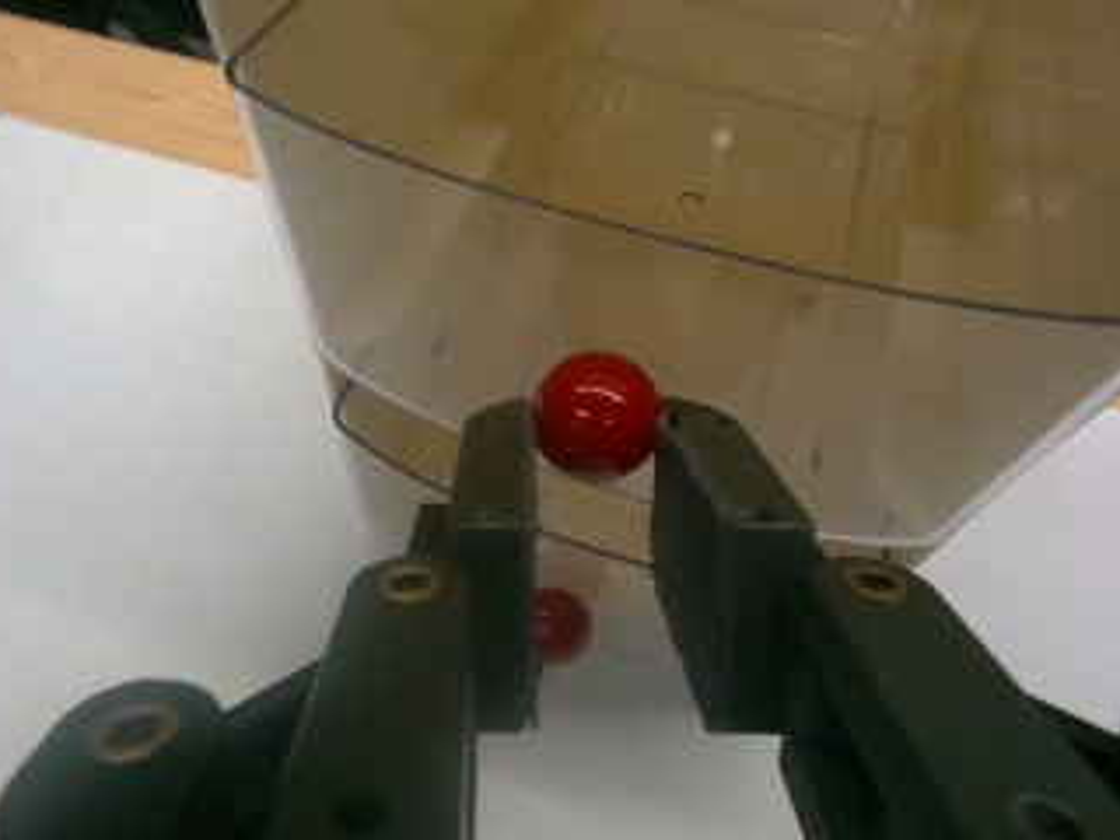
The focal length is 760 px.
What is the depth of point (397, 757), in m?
0.051
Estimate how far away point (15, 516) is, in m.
0.241
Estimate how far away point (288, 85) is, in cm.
12.5
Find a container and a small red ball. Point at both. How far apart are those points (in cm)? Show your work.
Container: at (705, 190), depth ≈ 27.4 cm
Small red ball: at (561, 614), depth ≈ 16.9 cm
Difference across the image ≈ 13.8 cm
Depth difference = 27.4 - 16.9 = 10.5 cm
Straight-line distance = √(difference across the image² + depth difference²) = √(13.8² + 10.5²) = 17.3 cm
